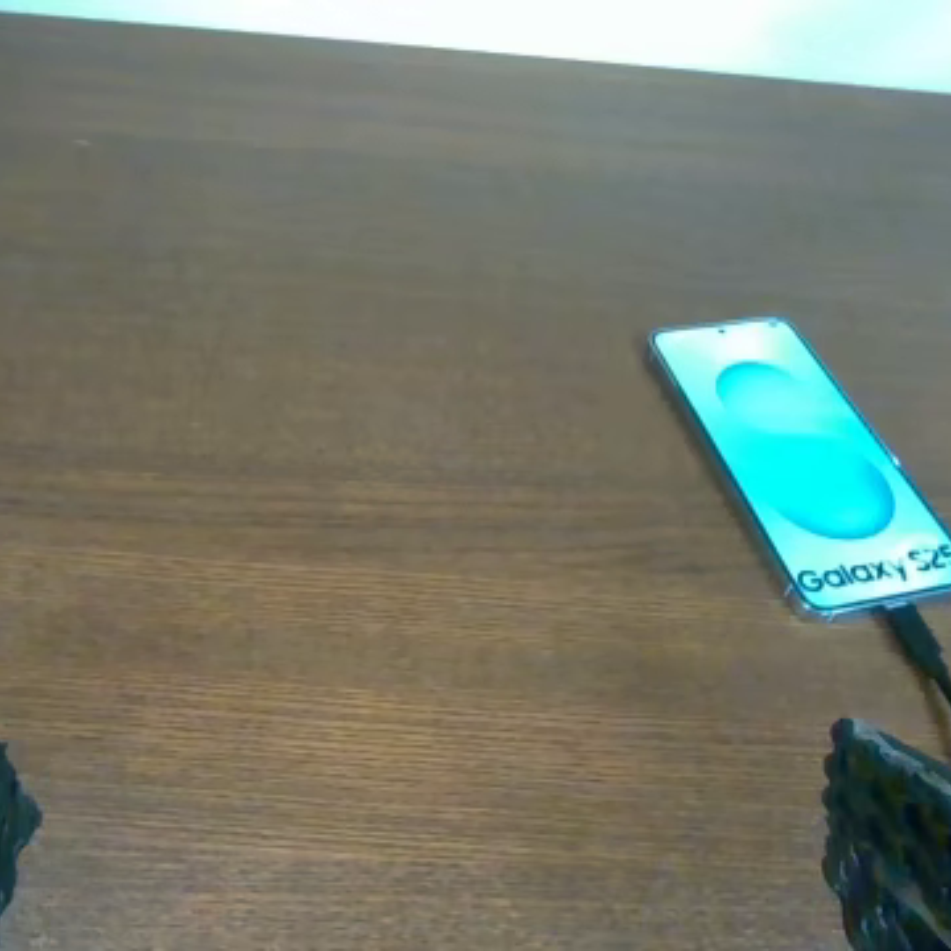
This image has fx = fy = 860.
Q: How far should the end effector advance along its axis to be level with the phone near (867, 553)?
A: 192 millimeters
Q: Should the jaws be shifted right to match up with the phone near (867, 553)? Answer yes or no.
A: Yes
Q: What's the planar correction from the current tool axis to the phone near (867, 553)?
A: 156 millimeters right, 87 millimeters down
